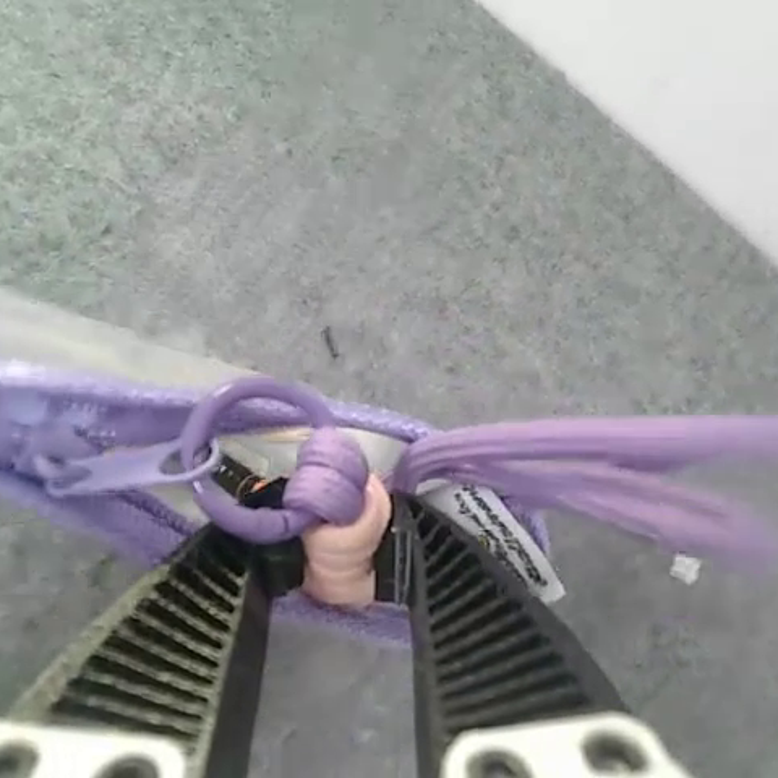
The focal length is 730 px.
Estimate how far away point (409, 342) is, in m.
0.361
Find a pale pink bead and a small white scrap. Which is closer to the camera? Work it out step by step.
Pale pink bead: at (339, 574), depth ≈ 11.0 cm
Small white scrap: at (689, 571), depth ≈ 35.0 cm
Depths: 11.0 < 35.0
Closer: pale pink bead
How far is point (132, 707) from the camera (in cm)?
8.0
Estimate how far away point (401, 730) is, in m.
0.299
